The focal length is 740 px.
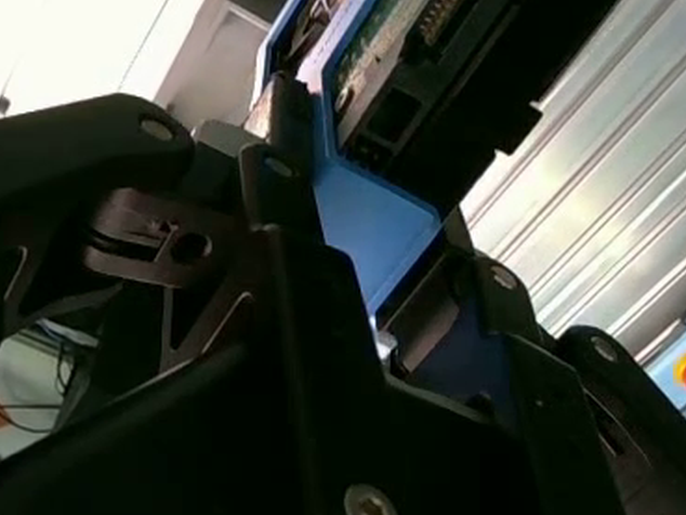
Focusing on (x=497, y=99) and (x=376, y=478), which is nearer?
(x=376, y=478)

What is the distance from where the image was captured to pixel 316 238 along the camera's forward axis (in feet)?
0.346

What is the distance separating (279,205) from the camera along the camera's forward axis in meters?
0.107

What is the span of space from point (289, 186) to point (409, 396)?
38 mm

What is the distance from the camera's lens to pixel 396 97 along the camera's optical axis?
127mm

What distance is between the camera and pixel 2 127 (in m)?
0.091

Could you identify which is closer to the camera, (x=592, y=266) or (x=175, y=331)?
(x=175, y=331)

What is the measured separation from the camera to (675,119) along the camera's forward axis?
0.500 m

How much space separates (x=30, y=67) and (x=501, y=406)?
1.457 ft

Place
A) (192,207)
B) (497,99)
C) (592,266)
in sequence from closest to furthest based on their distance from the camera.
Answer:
(192,207), (497,99), (592,266)

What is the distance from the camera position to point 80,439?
0.066m

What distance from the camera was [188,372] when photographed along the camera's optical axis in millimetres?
80

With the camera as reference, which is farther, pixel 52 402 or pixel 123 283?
pixel 52 402

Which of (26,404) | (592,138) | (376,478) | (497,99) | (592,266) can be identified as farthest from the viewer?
(26,404)

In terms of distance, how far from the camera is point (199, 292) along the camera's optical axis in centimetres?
11.0

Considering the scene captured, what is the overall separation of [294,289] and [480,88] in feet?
0.185

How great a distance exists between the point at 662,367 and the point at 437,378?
1.662ft

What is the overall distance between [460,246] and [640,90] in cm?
40.5

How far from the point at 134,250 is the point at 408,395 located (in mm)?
44

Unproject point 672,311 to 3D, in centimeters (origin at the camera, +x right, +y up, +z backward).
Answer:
(25.6, -4.1, -59.1)

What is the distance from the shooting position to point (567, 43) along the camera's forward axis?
0.393 feet

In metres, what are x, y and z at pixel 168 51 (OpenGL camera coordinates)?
(-0.111, 0.131, -0.454)

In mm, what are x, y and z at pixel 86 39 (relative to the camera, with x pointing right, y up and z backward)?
(-162, 137, -447)
